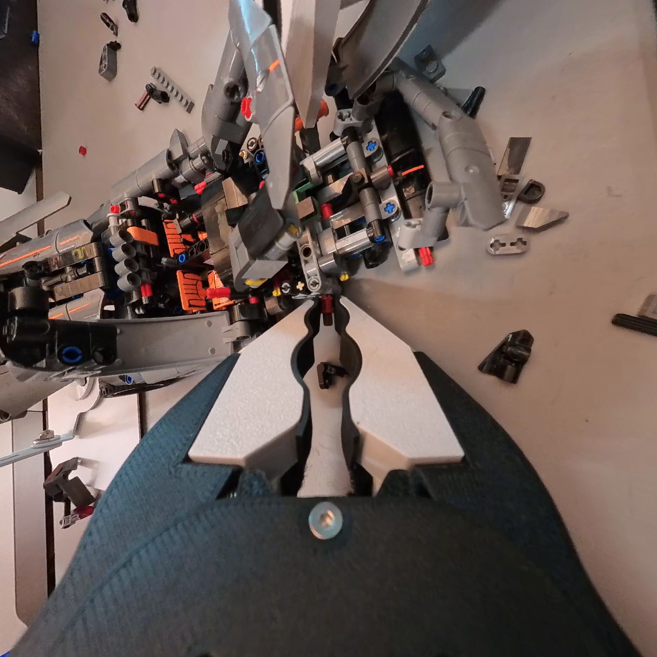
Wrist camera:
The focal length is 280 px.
Q: Which is nearest the camera out of the spot at (523, 502) and the spot at (266, 175)?
A: Going with the spot at (523, 502).
Q: Next: the spot at (106, 210) or the spot at (273, 7), which is closer to the camera?
A: It's the spot at (273, 7).
Q: How far does the spot at (543, 116) lie from the point of view of this shot?
A: Approximately 4.4 inches.
Q: What distance separates the spot at (620, 188) from the spot at (106, 210)?
A: ~9.9 inches
Q: How far are the spot at (597, 99) and the spot at (266, 175) from each other?
A: I'd say 5.3 inches.
Q: does the camera sit more than 2 inches from the spot at (620, 188)
Reply YES or NO.
A: YES
Q: What is the depth value of the spot at (597, 99)?
A: 4.1 inches, roughly.
Q: I want to know how far the spot at (543, 116) is from the spot at (523, 502).
A: The distance is about 5.6 inches.
